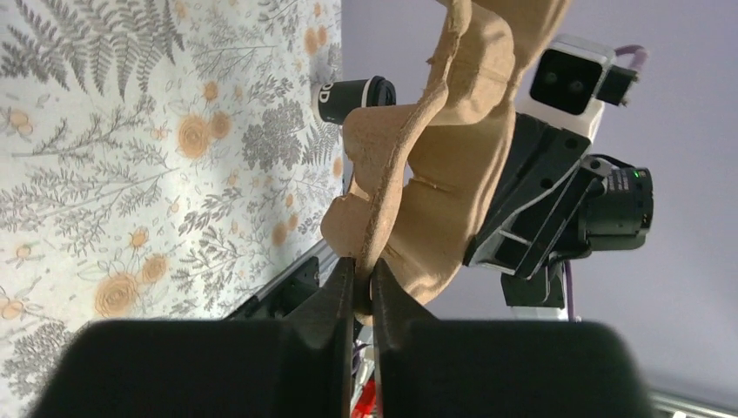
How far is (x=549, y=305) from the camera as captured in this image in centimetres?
37.0

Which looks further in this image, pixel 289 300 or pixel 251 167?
pixel 289 300

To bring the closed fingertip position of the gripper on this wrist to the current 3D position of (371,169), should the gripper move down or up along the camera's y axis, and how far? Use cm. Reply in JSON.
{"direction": "up", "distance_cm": 3.4}

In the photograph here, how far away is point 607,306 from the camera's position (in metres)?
0.755

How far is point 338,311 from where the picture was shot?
0.290 ft

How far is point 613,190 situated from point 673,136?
45.5 centimetres

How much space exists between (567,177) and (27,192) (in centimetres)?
37.7

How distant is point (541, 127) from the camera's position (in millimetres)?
247

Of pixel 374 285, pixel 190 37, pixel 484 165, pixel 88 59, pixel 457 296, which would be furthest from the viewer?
pixel 457 296

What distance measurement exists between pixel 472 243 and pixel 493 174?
0.038 metres

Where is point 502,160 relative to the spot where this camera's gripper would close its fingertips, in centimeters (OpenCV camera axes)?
(6.6, -4.4, 3.0)

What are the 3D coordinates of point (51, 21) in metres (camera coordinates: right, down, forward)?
(-0.227, -0.137, 0.264)

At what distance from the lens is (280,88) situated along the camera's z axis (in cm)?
53.0

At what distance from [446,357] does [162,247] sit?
0.411 metres

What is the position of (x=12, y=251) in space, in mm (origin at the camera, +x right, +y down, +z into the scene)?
(-253, 27, 262)

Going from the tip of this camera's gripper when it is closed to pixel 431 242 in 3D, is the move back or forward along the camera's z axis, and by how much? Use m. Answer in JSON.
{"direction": "forward", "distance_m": 0.042}

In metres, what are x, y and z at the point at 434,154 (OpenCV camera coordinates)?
(0.032, -0.029, 0.187)

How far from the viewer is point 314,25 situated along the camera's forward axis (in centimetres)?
58.8

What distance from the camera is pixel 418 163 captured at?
0.192 metres

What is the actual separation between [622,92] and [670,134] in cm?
50.5

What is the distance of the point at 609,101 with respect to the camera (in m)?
0.251

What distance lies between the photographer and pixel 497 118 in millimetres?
169

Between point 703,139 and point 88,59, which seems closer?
point 88,59

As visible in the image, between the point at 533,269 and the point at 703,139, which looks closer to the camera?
the point at 533,269

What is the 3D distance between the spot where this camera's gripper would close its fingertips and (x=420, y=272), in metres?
0.043

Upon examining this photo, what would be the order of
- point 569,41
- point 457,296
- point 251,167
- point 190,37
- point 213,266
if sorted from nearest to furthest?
point 569,41, point 190,37, point 213,266, point 251,167, point 457,296

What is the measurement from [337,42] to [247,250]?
40.1 cm
